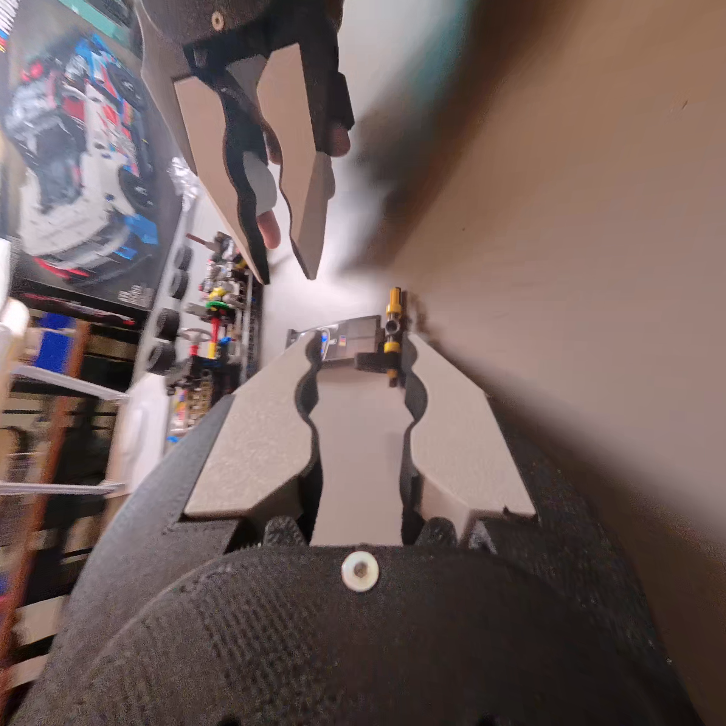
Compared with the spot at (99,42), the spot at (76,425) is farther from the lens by 87.1 cm.
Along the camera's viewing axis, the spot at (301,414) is 8.8 cm out.
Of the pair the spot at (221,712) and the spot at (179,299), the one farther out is the spot at (179,299).
